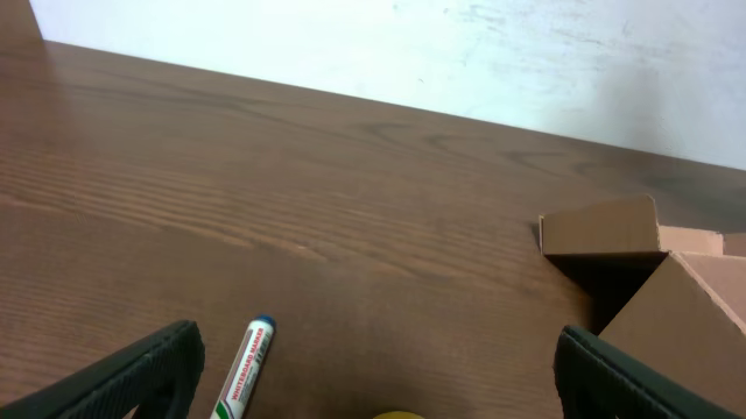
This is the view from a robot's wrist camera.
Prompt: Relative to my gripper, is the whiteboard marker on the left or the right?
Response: left

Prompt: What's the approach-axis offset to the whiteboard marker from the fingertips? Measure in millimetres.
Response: 103

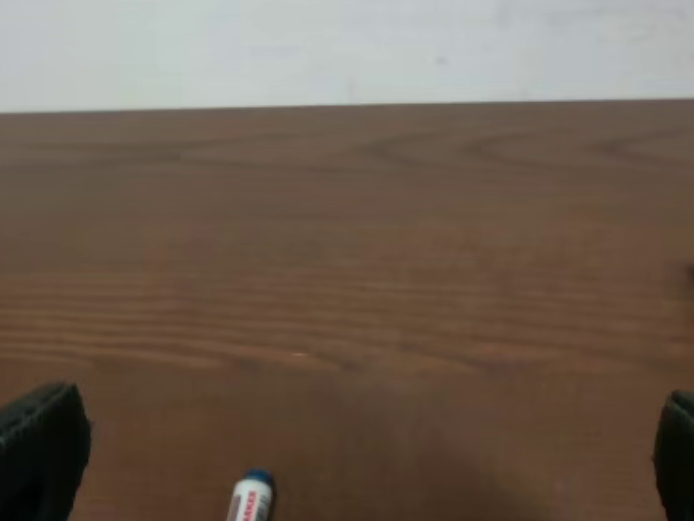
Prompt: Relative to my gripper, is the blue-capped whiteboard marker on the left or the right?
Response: left

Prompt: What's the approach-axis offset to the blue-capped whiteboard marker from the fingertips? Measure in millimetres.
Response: 104

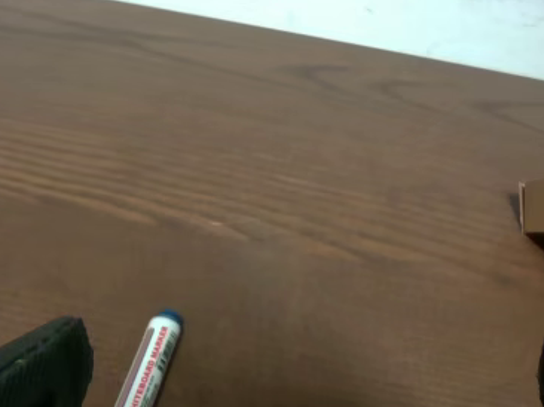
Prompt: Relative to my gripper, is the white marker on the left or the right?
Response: left

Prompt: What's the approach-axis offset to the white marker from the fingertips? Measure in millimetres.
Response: 99

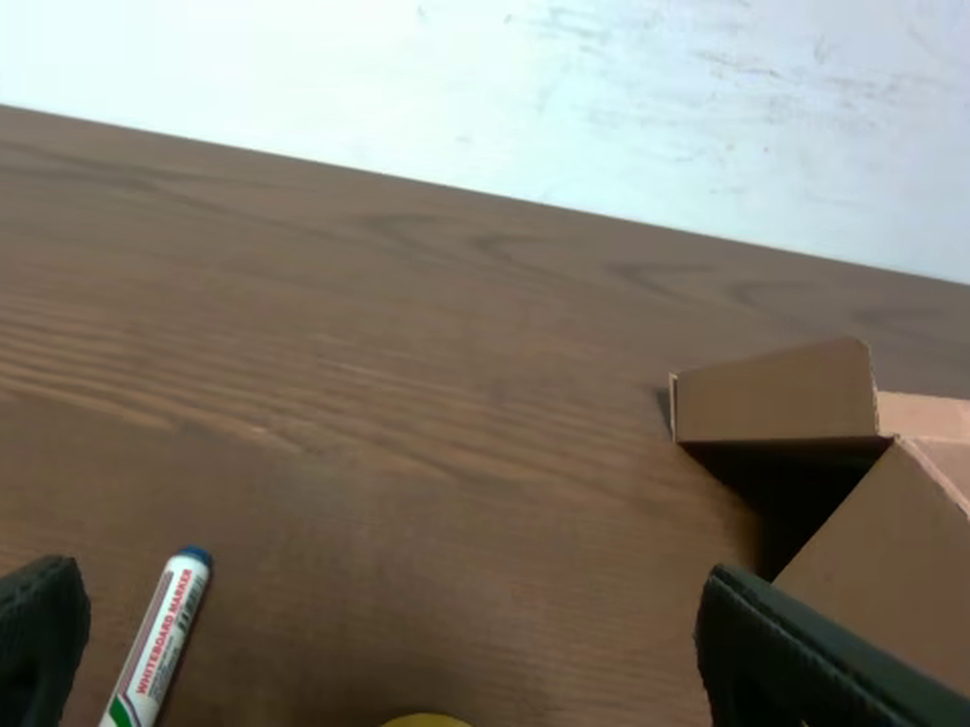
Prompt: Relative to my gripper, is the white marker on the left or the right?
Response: left

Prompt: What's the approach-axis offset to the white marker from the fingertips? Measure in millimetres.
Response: 64

